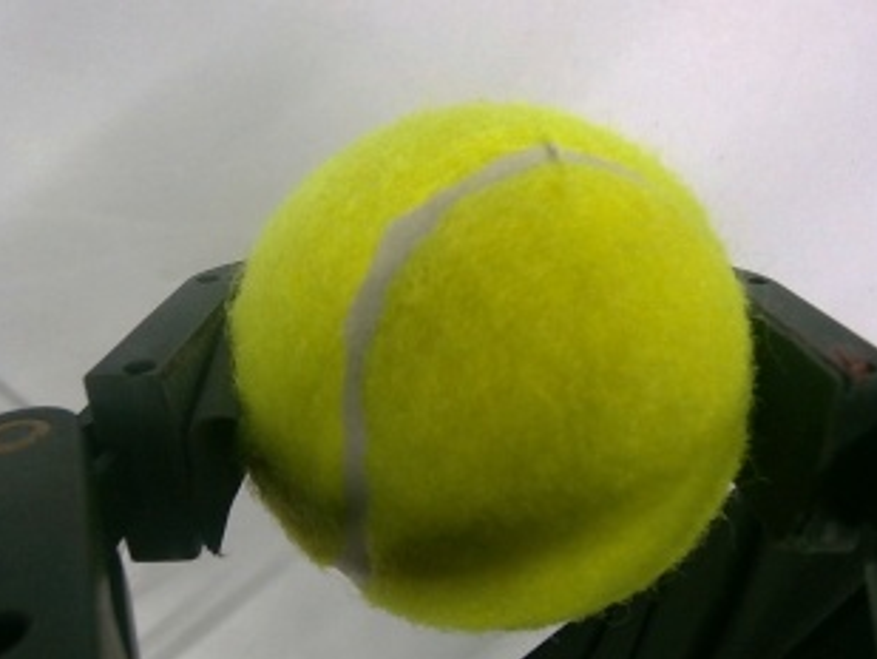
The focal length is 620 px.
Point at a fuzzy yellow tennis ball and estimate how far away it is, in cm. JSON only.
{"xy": [486, 322], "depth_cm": 5.2}
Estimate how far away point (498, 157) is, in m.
0.055
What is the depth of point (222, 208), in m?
0.151
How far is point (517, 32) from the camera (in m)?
0.156
